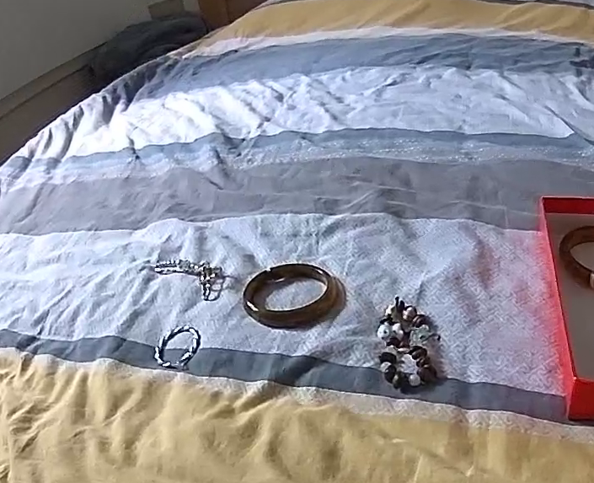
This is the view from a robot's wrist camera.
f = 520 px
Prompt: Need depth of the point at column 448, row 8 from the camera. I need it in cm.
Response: 131.2 cm

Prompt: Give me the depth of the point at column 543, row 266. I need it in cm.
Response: 39.3 cm

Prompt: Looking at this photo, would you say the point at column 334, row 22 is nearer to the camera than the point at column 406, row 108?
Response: no

